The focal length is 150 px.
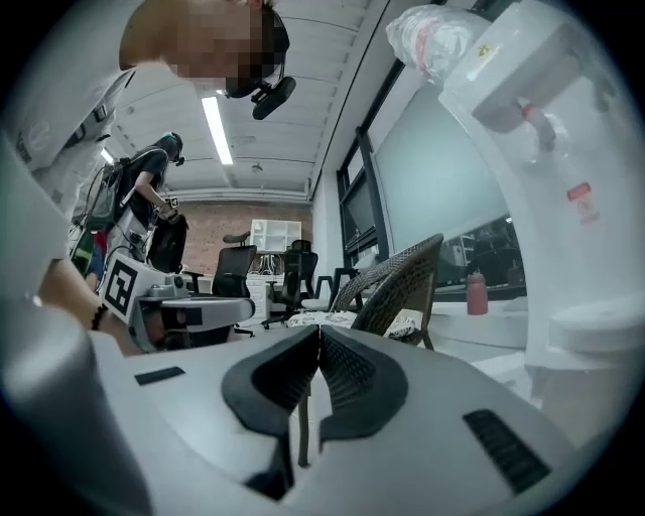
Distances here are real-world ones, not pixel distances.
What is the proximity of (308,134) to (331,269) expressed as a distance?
2.170 metres

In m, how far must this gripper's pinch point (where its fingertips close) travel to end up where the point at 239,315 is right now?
0.086

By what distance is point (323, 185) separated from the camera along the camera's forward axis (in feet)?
8.174

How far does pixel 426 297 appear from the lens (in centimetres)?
39.2

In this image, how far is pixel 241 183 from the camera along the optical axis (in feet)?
10.206

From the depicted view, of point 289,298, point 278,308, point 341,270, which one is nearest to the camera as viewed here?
point 341,270

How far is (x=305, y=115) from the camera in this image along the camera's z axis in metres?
1.759

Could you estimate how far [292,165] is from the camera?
2.762 meters

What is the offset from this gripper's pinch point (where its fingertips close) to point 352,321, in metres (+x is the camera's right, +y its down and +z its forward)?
(0.119, 0.194, 0.408)

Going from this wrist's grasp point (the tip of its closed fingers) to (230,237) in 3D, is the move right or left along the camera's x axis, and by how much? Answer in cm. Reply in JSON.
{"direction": "left", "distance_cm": 104.7}

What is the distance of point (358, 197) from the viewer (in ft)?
6.612

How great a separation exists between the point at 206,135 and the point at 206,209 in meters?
1.699

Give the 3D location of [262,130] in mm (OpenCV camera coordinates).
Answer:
(-919, -1933, 1936)

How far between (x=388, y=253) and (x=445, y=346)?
918 millimetres

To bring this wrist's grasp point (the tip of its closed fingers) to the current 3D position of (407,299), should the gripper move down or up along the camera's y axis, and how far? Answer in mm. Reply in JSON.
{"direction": "down", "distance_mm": 43}

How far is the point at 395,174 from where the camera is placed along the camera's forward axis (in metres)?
1.225

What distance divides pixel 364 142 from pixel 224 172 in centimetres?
258.7

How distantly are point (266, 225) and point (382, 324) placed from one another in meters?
3.004

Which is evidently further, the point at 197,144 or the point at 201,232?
the point at 201,232

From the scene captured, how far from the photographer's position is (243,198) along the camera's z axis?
10.070ft

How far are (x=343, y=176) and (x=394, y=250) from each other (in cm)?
186.7

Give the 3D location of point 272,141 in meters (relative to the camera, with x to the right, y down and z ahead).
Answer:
(-0.810, -1.875, 2.168)

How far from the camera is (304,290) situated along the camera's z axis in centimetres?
187.9

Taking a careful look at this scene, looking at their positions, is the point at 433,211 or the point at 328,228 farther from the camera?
the point at 328,228

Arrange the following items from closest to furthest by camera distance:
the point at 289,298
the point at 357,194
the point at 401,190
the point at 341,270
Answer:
the point at 341,270 → the point at 401,190 → the point at 289,298 → the point at 357,194

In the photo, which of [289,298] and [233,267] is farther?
[289,298]

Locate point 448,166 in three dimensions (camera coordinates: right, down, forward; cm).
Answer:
(79.5, -53.7, 70.7)
